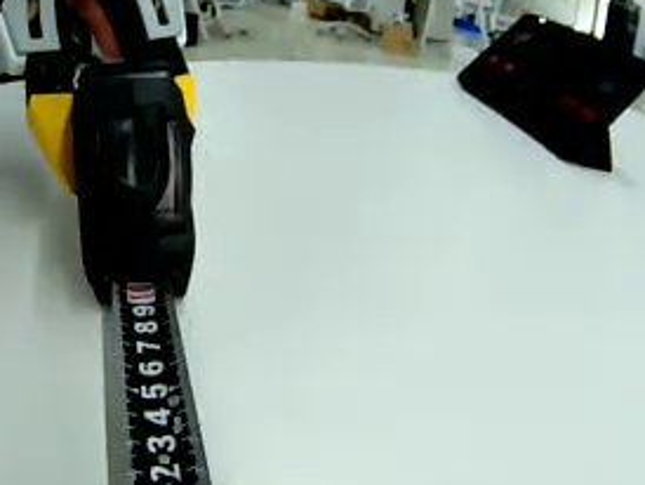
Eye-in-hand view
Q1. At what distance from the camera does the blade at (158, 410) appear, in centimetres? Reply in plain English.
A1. The camera sees the blade at (158, 410) at a depth of 13.2 cm.

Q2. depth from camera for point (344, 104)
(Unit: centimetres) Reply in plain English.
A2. The camera is separated from point (344, 104) by 43.3 cm.

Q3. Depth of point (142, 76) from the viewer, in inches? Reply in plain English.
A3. Seen from the camera, point (142, 76) lies at a depth of 6.8 in.

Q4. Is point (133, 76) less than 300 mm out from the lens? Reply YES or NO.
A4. YES.

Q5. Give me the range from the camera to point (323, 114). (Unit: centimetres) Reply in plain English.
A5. From the lens, point (323, 114) is about 40.4 cm away.

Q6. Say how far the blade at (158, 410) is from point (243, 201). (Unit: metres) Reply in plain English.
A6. A string stretched from the blade at (158, 410) to point (243, 201) would measure 0.152 m.

